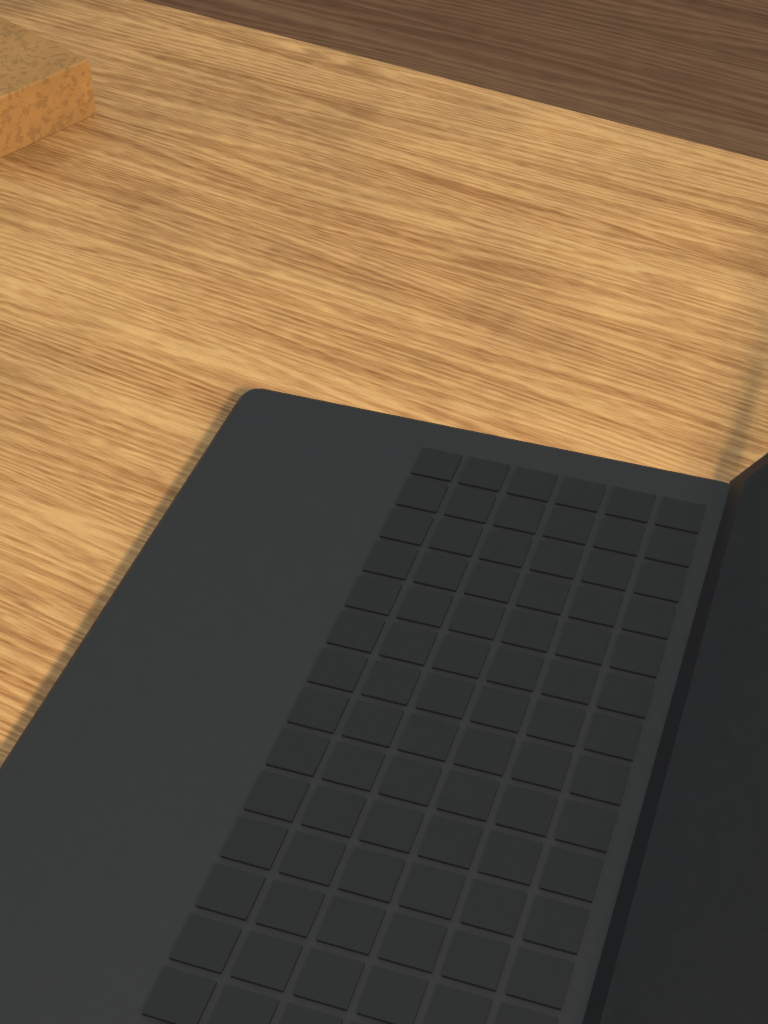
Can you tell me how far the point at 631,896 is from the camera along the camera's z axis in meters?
0.494

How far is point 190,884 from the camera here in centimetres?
50.6

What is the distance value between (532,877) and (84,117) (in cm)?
53.0

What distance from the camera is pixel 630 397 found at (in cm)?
70.3

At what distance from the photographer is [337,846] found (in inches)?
20.28

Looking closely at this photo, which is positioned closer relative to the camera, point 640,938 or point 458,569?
point 640,938

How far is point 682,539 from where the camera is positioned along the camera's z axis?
0.618 m

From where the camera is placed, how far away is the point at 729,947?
430 mm

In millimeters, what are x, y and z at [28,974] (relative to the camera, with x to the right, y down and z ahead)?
(-102, 132, 483)

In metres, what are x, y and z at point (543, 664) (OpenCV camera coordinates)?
(0.054, 0.052, 0.573)

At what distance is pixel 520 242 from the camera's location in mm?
793

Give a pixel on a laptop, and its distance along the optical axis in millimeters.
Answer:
[405,744], 546 millimeters

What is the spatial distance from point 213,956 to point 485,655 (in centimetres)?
14.5

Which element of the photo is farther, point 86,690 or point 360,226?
point 360,226

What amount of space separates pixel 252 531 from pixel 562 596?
0.385 ft

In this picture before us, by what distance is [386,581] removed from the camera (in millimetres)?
603

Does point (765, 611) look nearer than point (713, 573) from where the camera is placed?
Yes

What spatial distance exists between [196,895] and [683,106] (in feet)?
5.953
